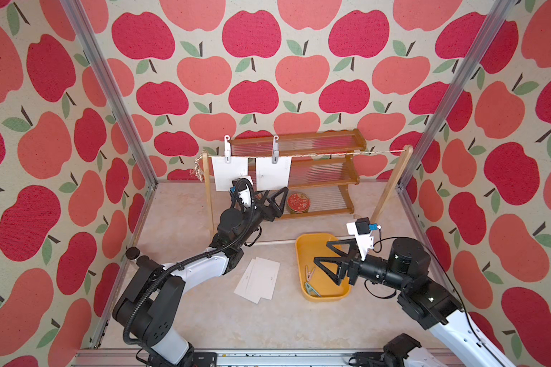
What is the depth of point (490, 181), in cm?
78.7
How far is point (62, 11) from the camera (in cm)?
72.8
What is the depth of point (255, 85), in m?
0.936
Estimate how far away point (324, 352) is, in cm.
79.2
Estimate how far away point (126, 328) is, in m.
0.430
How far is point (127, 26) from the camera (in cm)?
79.2
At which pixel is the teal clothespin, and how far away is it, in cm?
(309, 288), 89.0 cm
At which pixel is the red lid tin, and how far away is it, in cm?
(297, 202), 110.2 cm
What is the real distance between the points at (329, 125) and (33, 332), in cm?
112.6
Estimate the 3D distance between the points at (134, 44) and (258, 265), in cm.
84.1
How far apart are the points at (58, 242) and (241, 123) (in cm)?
71.8
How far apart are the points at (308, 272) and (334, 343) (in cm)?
23.3
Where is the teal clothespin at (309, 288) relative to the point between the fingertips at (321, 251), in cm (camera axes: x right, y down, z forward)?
0.6, 16.5, 22.0
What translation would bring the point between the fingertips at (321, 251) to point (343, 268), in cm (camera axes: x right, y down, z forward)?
2.7, 2.1, -9.5
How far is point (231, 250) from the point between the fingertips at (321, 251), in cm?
23.3
